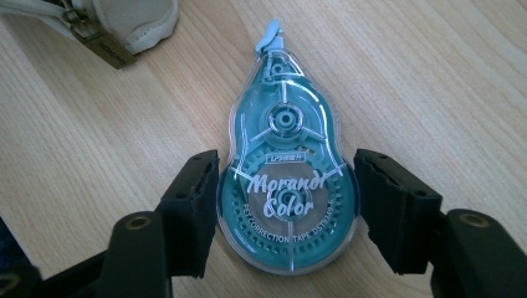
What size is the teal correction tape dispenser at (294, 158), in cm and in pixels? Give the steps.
Actual size ~ 6.4 cm
Edges: (277, 273), (308, 73)
Size in the image = sqrt((308 - 277)**2 + (273 - 73)**2) = 202 px
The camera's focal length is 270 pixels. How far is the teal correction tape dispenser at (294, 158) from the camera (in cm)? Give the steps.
Distance from the camera = focal length * actual size / size in the image = 270 * 6.4 / 202 = 8.6 cm
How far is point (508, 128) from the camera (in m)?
0.111
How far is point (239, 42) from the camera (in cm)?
11.6
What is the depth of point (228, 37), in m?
0.116
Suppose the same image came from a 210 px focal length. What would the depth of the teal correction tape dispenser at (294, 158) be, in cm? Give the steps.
Distance from the camera = focal length * actual size / size in the image = 210 * 6.4 / 202 = 6.7 cm
